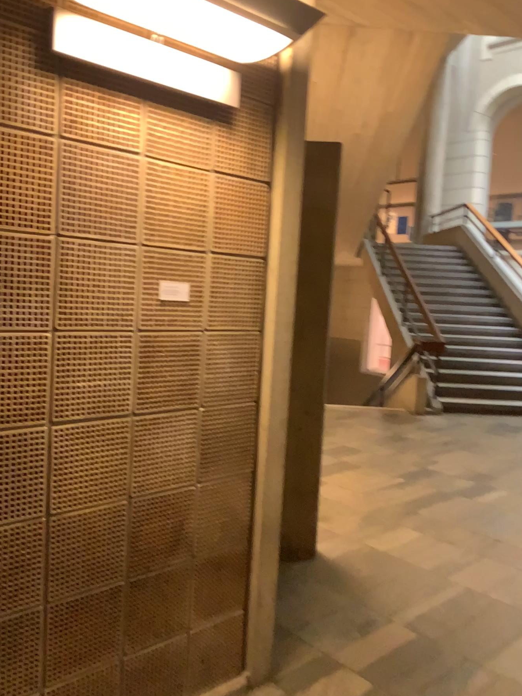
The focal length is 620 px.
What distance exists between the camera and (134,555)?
1.91 metres

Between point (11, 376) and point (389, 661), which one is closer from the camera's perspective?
point (11, 376)

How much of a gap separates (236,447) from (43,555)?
72cm

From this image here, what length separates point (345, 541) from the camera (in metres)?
3.74

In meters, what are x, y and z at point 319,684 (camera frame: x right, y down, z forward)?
(0.22, 1.27, 2.36)

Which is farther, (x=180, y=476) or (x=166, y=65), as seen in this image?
(x=180, y=476)

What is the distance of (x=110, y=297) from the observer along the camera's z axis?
1.76m

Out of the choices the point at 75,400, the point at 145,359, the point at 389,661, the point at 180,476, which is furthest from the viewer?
the point at 389,661

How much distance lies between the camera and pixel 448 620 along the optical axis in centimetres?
289

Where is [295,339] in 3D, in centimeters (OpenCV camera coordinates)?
(18, -5, 326)

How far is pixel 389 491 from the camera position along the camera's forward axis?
470 centimetres

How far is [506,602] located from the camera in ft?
10.2

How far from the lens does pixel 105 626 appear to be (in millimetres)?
1865

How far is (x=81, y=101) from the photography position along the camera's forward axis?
1642 mm

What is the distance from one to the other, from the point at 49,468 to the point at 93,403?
0.21 meters

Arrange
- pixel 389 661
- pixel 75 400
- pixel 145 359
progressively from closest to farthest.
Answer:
pixel 75 400 → pixel 145 359 → pixel 389 661

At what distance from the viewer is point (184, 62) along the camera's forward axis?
1.78 m

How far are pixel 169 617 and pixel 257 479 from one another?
1.75 feet

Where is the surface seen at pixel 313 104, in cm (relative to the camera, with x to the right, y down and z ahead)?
(40, -187, 478)

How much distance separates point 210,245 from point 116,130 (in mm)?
448

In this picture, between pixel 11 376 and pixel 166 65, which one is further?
pixel 166 65

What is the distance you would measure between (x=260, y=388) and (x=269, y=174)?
0.74m

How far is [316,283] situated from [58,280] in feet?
6.37
